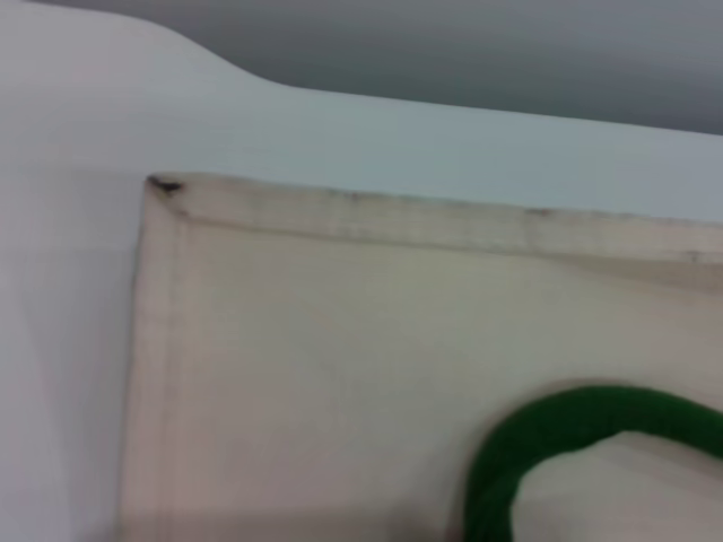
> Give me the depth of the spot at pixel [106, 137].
0.268 m.
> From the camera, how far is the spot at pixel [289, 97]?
0.292 m.
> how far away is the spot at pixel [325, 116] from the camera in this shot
0.293 m.
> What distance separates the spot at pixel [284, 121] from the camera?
0.288 m.
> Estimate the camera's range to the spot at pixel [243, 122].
0.283 m.
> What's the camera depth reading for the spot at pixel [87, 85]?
0.273 m.
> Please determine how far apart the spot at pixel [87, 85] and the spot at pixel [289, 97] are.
0.080 m.
